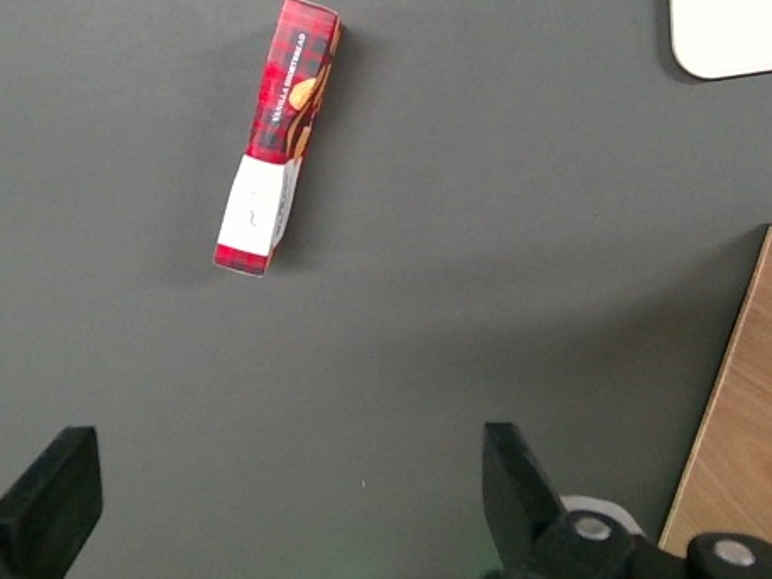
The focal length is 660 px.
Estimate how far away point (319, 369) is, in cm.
63.3
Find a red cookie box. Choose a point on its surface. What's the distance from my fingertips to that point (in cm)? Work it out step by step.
Where the fingertips would meet: at (286, 429), depth: about 16.3 cm
Red cookie box: at (278, 134), depth: about 48.6 cm
Ahead = object depth - fingertip depth = 48.6 - 16.3 = 32.3 cm
Right of the fingertips: about -3.0 cm
Down from the fingertips: about -11.5 cm
Total distance = sqrt(ahead^2 + right^2 + down^2) = sqrt(32.3^2 + (-3.0)^2 + (-11.5)^2) = 34.4 cm
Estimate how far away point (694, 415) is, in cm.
63.1
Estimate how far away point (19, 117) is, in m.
0.596
